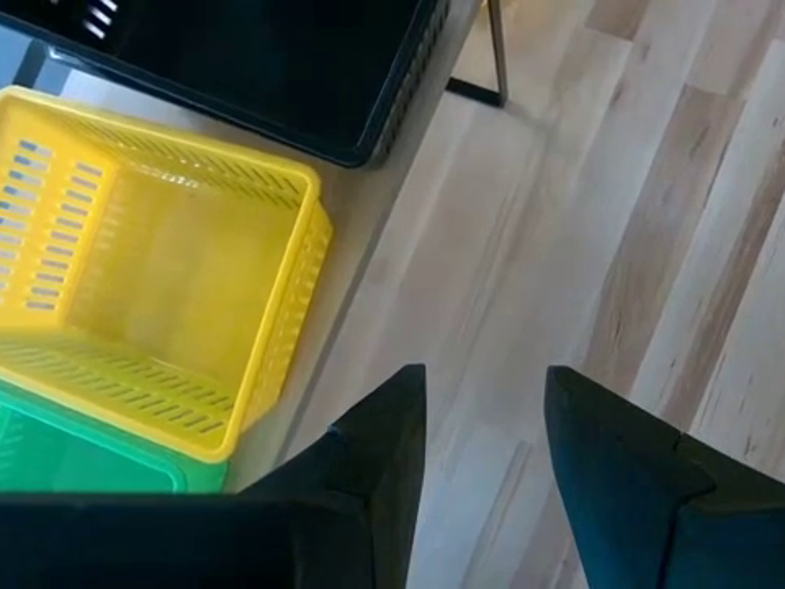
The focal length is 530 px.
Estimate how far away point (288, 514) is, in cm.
3.4
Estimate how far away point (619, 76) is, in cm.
39.1
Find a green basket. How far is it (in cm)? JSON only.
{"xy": [20, 447], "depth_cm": 28.1}
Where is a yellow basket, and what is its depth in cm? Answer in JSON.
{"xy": [118, 293], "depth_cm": 27.5}
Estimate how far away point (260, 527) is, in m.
0.034
